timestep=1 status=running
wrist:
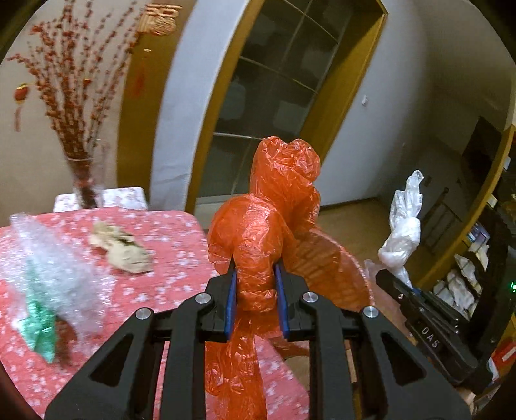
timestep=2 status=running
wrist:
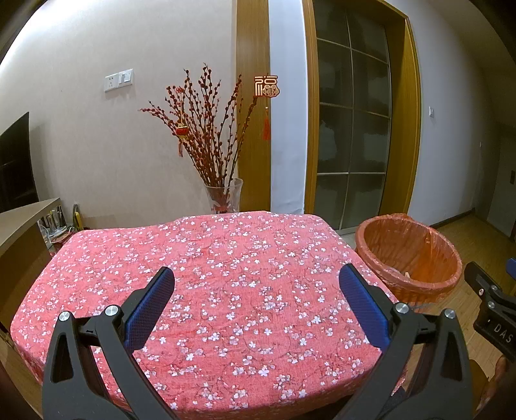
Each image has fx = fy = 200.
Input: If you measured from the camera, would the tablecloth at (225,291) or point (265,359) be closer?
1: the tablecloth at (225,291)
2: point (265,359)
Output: 2
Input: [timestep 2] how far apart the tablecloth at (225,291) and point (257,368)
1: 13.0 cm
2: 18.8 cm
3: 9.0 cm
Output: 1
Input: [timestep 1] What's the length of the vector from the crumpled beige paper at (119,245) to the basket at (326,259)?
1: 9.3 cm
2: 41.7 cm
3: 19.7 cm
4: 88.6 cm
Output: 2
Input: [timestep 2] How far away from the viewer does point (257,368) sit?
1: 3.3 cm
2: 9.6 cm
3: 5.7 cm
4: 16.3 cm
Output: 4
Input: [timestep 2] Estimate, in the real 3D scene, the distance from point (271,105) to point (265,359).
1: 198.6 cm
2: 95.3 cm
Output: 2
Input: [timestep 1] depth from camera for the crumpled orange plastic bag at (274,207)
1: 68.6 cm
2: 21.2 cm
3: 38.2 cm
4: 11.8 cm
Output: 4
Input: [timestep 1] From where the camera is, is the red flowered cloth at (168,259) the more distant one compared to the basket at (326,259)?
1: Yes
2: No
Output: 2
